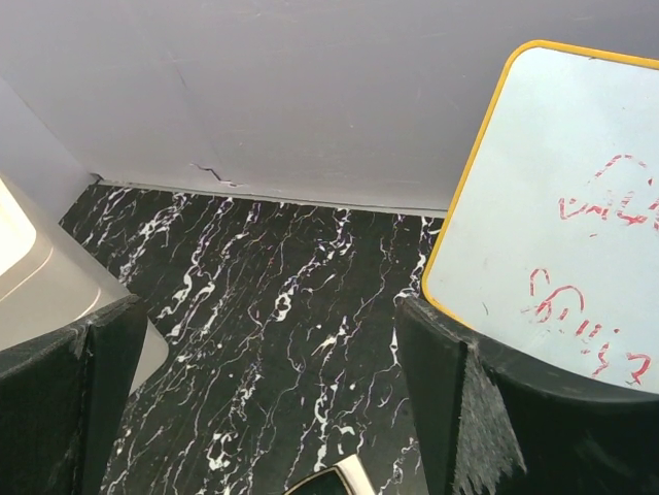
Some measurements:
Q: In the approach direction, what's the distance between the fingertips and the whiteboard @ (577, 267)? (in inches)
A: 5.9
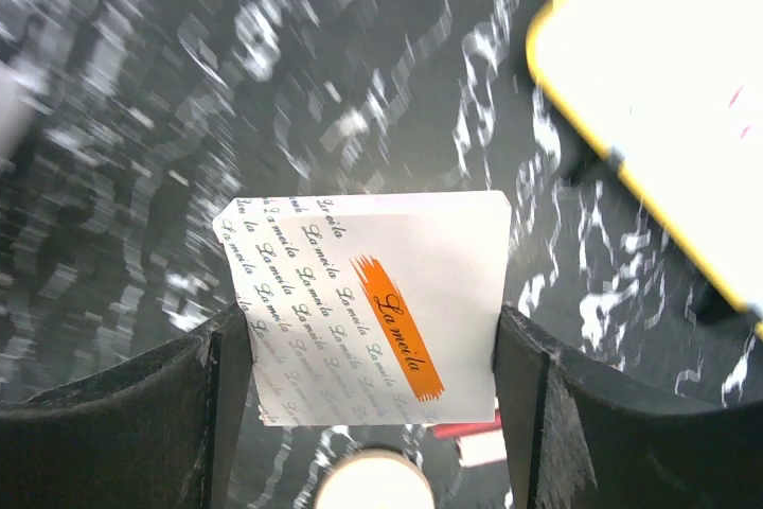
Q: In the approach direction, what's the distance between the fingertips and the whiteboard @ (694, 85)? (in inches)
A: 6.3
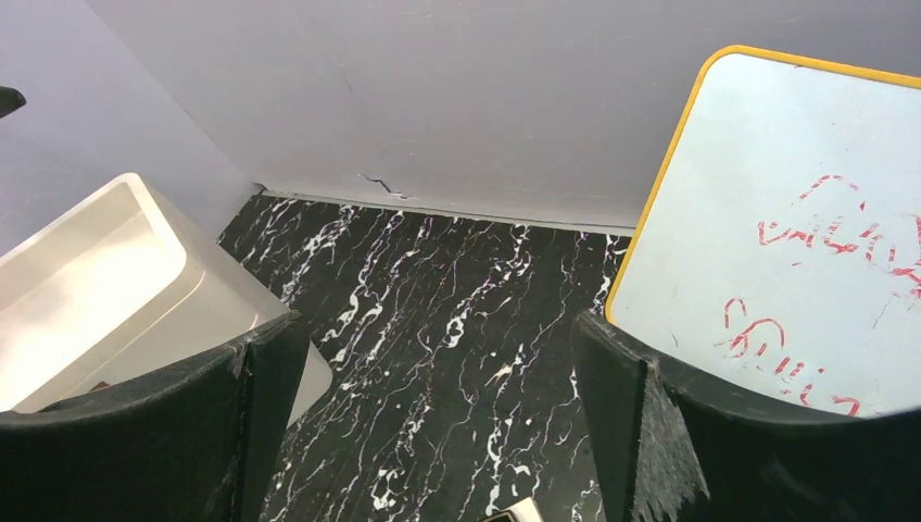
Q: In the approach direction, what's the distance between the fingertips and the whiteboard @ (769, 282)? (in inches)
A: 5.5
